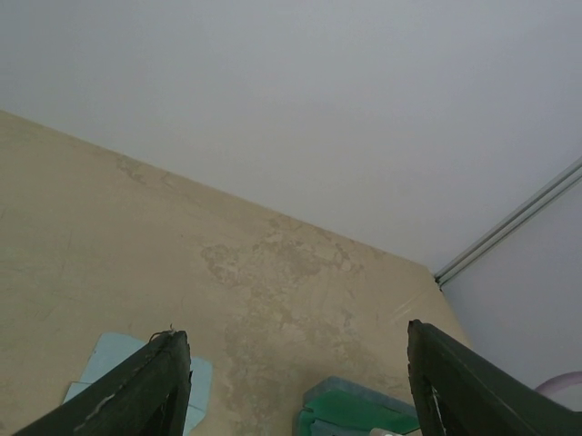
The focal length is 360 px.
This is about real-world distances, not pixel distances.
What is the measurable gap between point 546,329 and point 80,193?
3.068 ft

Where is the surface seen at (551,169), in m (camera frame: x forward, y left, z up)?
(0.802, -0.592, 0.114)

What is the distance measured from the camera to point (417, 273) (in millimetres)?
924

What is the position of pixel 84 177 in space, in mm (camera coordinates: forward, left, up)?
(527, 311, 62)

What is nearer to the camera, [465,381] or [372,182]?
[465,381]

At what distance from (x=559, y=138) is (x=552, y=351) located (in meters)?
0.45

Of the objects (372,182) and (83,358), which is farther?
(372,182)

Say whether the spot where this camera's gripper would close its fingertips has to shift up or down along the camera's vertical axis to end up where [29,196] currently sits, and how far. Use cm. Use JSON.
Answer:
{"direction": "up", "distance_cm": 6.3}

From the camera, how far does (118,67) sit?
514 millimetres

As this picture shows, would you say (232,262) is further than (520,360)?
No

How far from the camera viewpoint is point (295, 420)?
0.44 meters

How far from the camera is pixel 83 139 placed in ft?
1.91

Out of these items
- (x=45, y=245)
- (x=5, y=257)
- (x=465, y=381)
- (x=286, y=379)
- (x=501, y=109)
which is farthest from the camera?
(x=501, y=109)

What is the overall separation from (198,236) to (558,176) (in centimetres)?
81.6

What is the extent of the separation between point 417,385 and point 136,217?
20.41 inches

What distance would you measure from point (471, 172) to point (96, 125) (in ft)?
2.41

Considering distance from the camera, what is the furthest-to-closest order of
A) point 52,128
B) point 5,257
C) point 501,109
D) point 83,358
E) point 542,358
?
point 542,358 > point 501,109 > point 52,128 > point 5,257 > point 83,358

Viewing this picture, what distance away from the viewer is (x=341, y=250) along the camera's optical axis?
79.4cm

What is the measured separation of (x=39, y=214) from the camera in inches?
17.55

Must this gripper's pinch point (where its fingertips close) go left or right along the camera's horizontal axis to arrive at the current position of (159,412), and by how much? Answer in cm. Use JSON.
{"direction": "left", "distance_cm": 3.2}

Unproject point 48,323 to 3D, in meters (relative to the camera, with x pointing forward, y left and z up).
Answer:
(0.366, 0.254, -0.109)

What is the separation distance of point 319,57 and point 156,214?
0.35 m

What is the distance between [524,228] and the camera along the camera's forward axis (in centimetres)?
86.9

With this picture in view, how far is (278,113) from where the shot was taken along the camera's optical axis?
23.75 inches

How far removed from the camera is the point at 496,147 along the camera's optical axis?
730 mm

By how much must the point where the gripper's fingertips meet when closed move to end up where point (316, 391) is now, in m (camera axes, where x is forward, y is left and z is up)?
(0.335, -0.028, -0.177)

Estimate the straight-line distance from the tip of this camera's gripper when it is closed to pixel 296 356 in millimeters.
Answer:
454
